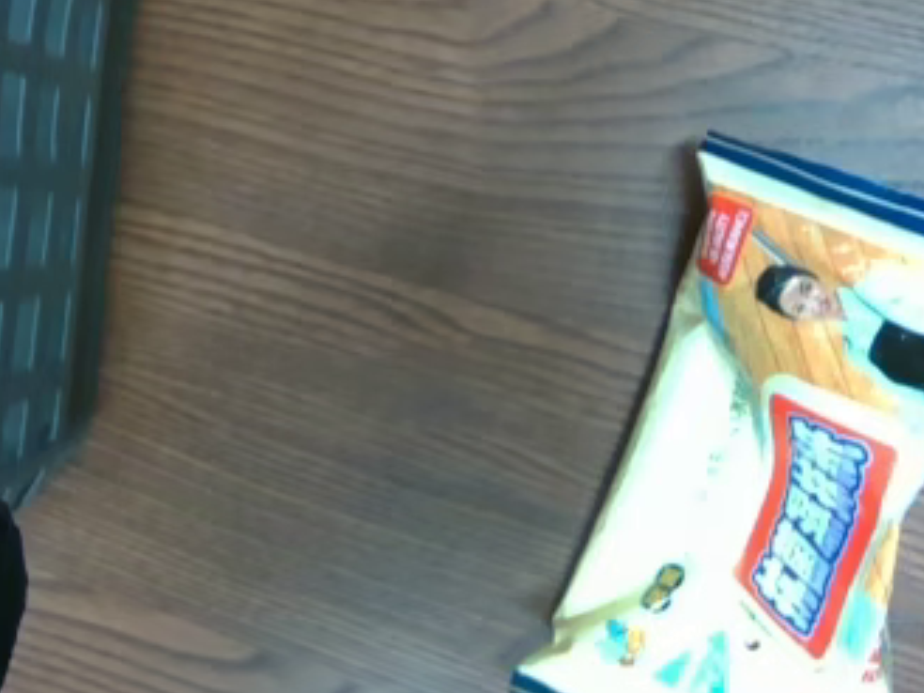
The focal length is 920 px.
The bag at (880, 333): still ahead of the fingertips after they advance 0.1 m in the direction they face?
yep

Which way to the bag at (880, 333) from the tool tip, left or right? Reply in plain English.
The lateral correction needed for the bag at (880, 333) is to the right.

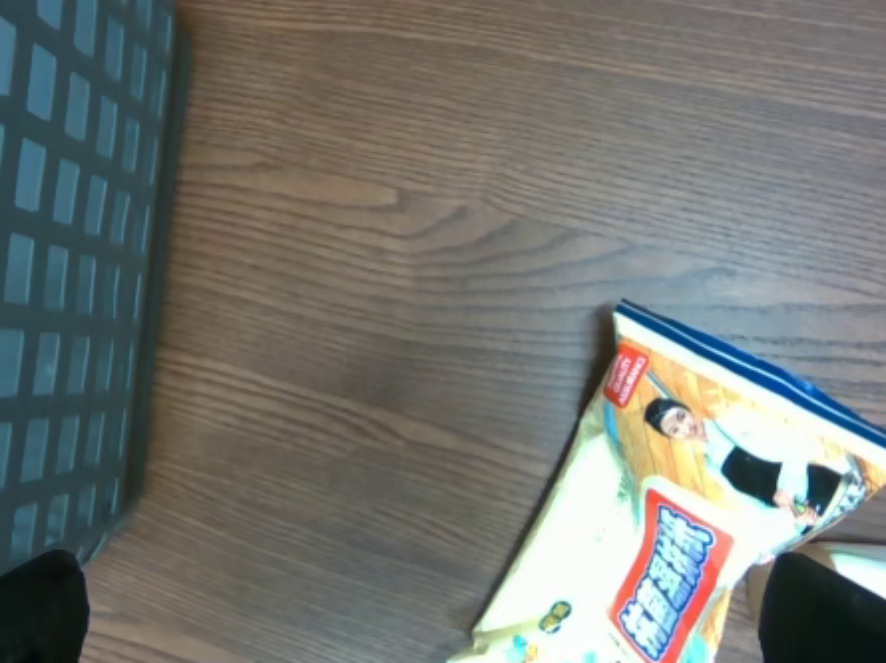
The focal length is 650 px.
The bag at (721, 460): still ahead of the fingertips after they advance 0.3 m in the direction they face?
nope

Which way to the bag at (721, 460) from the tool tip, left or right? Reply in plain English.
The lateral correction needed for the bag at (721, 460) is to the right.

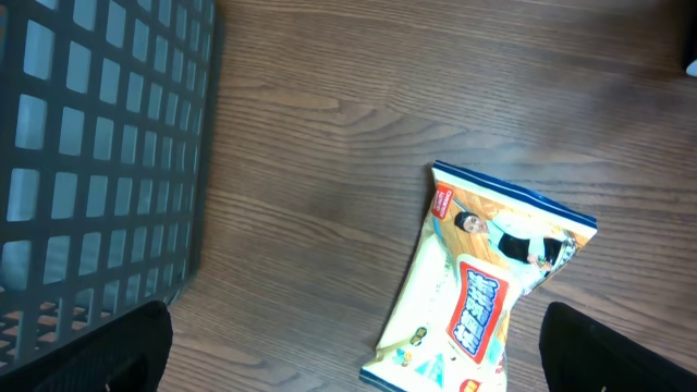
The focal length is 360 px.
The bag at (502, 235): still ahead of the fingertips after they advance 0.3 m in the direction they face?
nope

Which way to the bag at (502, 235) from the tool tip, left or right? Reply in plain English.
The lateral correction needed for the bag at (502, 235) is to the right.

